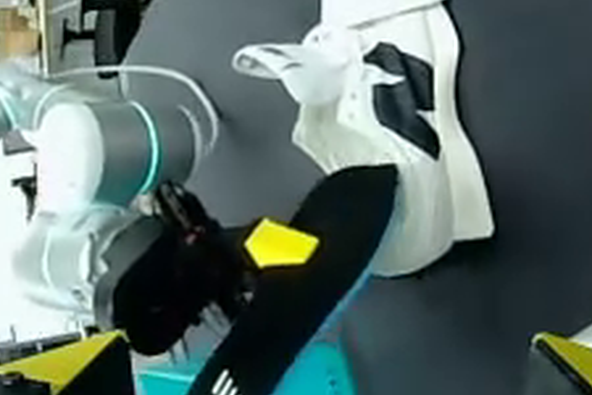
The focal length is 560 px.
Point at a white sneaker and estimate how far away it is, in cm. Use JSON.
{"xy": [374, 69], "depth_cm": 42.4}
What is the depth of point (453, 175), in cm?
42.6
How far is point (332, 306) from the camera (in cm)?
28.0
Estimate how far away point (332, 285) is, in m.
0.294
